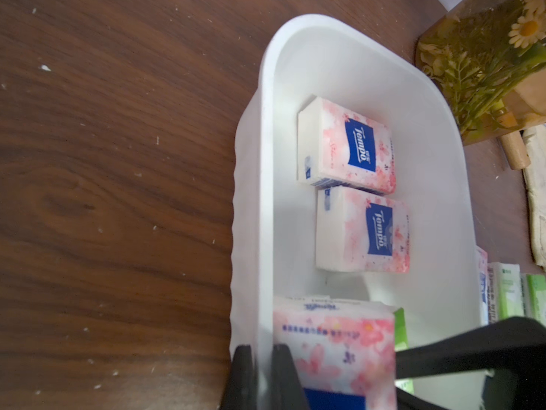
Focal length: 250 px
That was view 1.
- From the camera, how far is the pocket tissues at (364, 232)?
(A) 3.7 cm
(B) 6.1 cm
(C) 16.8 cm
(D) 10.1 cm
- C
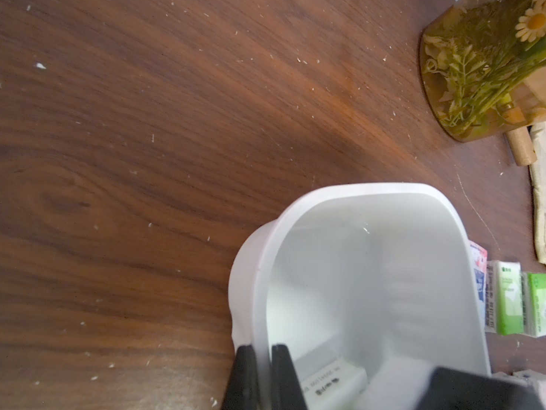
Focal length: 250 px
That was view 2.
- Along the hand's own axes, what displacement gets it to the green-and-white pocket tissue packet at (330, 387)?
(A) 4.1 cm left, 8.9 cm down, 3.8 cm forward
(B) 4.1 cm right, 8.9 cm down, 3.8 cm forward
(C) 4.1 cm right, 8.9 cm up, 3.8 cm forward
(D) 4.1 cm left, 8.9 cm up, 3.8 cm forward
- B
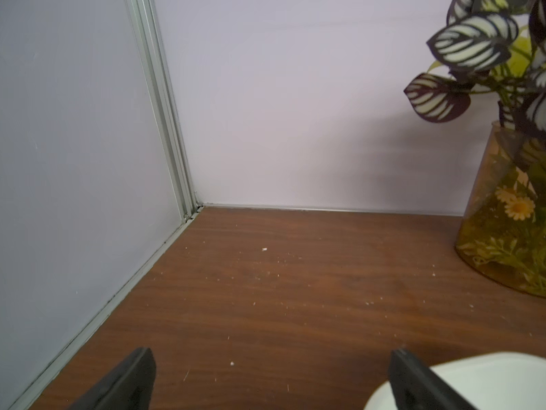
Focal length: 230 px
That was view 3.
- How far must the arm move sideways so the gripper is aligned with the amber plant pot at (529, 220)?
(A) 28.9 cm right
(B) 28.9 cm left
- A
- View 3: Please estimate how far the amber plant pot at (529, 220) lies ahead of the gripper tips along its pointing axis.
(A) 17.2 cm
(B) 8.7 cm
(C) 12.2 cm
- A
